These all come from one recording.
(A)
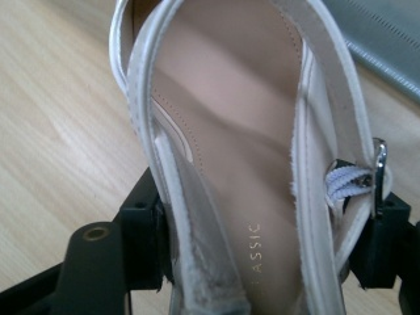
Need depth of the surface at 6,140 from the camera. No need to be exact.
Close to 197 mm.
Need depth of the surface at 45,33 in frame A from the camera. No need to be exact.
199 mm.
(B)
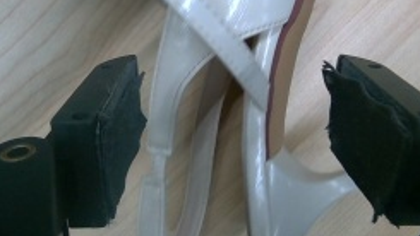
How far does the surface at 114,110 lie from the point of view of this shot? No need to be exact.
Roughly 85 mm.
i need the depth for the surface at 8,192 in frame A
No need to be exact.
It's roughly 194 mm from the lens.
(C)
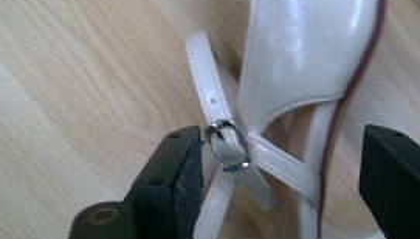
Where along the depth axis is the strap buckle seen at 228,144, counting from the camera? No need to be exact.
Looks like 115 mm.
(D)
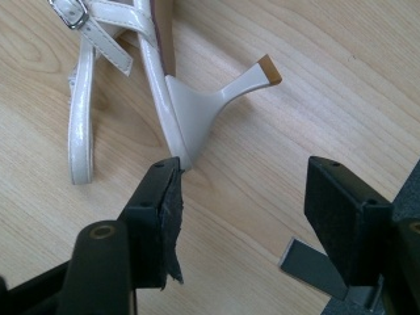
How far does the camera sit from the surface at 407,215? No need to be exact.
I'd estimate 865 mm.
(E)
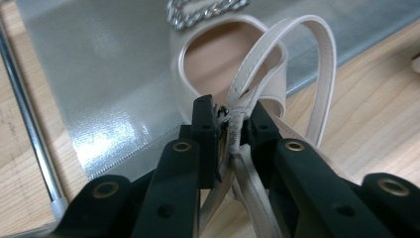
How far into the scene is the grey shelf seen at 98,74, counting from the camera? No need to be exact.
208 mm or so.
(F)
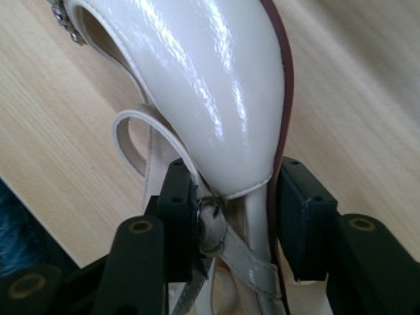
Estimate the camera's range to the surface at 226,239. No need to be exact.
Roughly 78 mm.
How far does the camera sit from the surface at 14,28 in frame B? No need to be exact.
I'd estimate 167 mm.
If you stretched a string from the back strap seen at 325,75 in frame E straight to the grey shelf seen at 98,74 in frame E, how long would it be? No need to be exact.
Roughly 201 mm.
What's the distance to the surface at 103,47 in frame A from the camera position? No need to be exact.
About 192 mm from the camera.
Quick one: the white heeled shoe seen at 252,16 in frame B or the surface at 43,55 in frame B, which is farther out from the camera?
The surface at 43,55 in frame B is further.
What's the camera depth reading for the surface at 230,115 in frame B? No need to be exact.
About 181 mm from the camera.
